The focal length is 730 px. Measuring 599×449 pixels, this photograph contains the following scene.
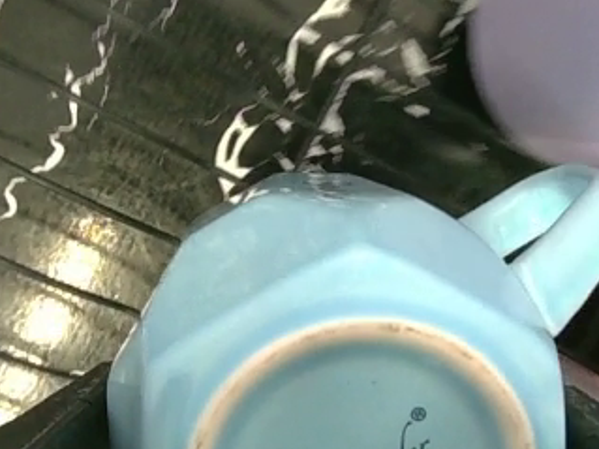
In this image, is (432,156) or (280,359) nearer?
(280,359)

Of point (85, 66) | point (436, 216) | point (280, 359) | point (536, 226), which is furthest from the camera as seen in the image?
point (85, 66)

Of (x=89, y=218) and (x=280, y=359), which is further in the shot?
(x=89, y=218)

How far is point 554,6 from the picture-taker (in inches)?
6.88

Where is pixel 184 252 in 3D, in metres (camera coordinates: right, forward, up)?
(-0.017, 0.113, -0.004)

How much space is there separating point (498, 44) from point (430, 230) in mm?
122

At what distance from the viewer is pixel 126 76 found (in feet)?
0.825

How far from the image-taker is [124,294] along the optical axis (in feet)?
0.842

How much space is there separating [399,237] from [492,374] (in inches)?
0.88

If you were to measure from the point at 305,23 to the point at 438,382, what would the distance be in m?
0.182

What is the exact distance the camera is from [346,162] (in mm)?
257

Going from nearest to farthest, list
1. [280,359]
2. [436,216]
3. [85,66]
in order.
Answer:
[280,359] < [436,216] < [85,66]

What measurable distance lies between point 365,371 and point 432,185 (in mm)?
173

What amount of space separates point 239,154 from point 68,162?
0.186 feet

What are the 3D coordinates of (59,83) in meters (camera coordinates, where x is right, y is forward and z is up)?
(-0.079, 0.251, 0.046)

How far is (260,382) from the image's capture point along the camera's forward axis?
3.62 inches

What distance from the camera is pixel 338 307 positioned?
0.091 m

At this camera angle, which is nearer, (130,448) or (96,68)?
(130,448)

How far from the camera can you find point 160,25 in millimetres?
251

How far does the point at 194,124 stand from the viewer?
0.254m

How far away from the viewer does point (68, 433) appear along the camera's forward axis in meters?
0.102

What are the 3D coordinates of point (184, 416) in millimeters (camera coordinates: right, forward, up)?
(-14, 92, -24)
